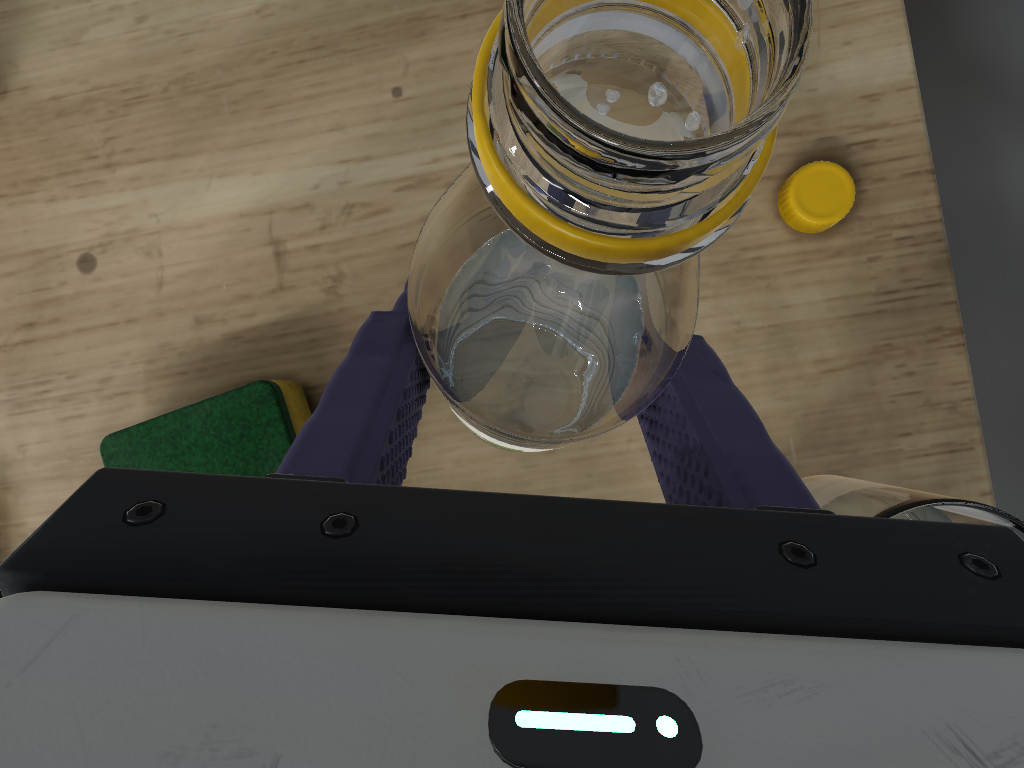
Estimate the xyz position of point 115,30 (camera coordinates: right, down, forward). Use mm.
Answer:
(-219, -195, 318)

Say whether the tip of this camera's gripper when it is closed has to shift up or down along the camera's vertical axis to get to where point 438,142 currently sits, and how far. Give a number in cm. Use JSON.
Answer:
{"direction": "up", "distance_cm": 9.7}

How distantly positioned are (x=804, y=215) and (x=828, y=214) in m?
0.011

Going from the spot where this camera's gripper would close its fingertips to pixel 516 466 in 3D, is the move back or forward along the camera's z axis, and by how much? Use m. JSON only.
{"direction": "forward", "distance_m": 0.087}

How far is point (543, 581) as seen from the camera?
0.067 m

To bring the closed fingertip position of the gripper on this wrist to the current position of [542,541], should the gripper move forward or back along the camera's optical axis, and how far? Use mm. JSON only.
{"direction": "back", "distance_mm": 133}

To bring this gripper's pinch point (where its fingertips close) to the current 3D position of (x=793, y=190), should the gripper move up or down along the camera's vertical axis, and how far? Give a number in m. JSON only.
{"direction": "up", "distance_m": 0.062}

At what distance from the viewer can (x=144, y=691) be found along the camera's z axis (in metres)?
0.052

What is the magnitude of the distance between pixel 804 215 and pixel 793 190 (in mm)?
13

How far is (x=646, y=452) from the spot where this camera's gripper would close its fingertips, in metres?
0.119

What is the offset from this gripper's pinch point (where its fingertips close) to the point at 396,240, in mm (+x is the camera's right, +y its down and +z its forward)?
(-67, -46, 95)

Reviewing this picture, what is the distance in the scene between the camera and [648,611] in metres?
0.065

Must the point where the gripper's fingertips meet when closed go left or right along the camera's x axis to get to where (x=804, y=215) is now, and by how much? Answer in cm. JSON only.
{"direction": "right", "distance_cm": 13.0}

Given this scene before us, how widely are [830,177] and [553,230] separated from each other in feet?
0.890

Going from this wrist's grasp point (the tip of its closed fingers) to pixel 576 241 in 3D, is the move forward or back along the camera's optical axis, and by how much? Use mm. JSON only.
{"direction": "back", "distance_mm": 152}

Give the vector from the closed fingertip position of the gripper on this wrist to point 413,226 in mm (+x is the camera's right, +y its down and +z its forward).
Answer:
(-58, -53, 95)

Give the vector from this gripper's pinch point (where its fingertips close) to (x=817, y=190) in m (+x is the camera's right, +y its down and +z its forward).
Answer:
(0.136, -0.062, 0.063)

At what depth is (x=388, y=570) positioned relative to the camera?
0.067 metres

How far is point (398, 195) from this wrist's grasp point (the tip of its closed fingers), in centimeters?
13.6

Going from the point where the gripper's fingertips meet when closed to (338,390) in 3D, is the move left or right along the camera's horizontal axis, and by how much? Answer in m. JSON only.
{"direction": "left", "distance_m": 0.043}
